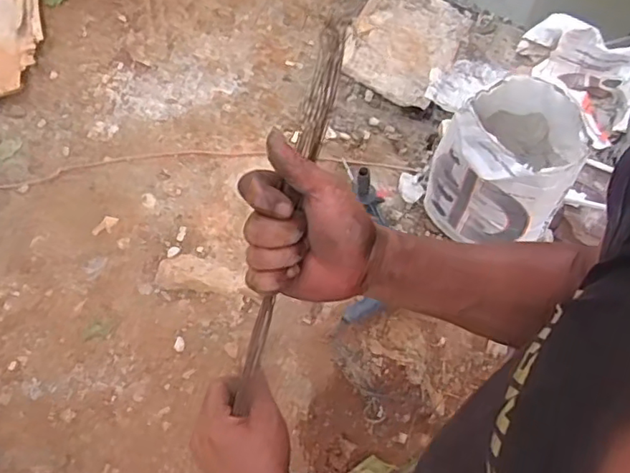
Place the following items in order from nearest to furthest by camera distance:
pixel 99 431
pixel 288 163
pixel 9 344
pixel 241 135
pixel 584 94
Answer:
pixel 288 163 < pixel 99 431 < pixel 9 344 < pixel 241 135 < pixel 584 94

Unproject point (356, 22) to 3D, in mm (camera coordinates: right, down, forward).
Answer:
(134, -687, 1818)

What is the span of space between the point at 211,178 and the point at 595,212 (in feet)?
3.631

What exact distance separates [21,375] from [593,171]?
1.690m

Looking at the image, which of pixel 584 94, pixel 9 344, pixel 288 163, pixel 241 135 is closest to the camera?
pixel 288 163

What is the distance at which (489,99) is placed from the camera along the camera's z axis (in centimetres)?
136.8

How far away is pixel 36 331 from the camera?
58.38 inches

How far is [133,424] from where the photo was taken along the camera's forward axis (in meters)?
1.344

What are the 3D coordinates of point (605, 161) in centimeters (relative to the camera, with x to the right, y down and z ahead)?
(93.9, -24.4, 180.1)

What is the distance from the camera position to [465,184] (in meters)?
1.388

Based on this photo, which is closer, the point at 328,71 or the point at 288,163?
the point at 288,163

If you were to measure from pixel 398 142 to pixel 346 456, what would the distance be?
93.4 cm

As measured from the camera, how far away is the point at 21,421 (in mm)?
1384

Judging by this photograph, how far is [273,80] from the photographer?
1757mm

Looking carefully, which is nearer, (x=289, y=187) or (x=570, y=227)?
(x=289, y=187)

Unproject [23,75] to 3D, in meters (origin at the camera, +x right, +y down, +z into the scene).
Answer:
(-0.915, -0.507, 1.821)

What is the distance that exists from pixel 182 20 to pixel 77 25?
358 millimetres

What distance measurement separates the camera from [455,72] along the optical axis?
5.973ft

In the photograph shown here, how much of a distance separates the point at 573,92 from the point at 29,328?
6.001 ft

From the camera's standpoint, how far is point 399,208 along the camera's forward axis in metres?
1.670

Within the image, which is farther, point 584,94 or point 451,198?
point 584,94

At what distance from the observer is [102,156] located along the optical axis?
1706 mm

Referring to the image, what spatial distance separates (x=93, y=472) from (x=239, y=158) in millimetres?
877
